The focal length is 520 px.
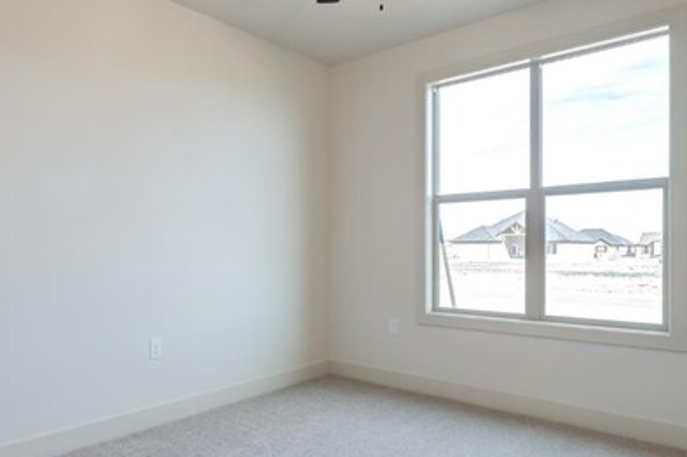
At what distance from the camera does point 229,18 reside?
3.57 meters

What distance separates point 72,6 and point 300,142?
1.89 m

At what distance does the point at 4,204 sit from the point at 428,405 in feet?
9.25

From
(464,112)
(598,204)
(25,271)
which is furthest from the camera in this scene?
(464,112)

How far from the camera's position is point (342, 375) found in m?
4.33

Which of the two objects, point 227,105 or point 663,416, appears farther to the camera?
point 227,105

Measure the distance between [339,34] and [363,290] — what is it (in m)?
1.97

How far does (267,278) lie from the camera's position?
155 inches

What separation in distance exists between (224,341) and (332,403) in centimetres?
87

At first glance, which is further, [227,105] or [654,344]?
[227,105]

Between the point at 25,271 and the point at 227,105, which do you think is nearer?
the point at 25,271

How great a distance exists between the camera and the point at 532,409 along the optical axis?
334 centimetres

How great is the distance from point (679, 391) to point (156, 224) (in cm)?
315

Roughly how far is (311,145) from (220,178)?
1.02 m

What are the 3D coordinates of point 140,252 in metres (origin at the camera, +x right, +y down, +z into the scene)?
(-1.24, 0.15, 3.11)

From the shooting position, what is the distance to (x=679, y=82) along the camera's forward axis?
294cm

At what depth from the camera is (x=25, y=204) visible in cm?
262

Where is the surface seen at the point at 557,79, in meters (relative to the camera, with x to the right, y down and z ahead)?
(1.36, -0.95, 3.45)

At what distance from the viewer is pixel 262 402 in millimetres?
3592

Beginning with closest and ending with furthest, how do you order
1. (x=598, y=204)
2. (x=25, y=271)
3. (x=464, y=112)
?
(x=25, y=271)
(x=598, y=204)
(x=464, y=112)

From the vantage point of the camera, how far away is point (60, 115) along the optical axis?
2.78 meters

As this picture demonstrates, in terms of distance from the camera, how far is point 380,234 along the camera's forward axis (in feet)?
13.7

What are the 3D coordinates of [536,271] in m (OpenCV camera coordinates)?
(1.25, 0.28, 3.45)
